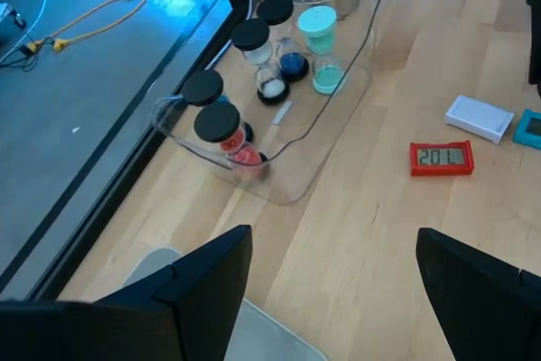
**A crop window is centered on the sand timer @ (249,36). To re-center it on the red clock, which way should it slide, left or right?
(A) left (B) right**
B

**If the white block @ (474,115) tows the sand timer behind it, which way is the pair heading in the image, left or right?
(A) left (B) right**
B

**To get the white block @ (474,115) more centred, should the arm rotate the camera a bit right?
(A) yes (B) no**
A

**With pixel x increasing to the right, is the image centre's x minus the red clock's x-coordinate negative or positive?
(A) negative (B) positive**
A

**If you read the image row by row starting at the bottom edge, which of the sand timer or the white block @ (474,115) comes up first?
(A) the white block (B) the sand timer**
A

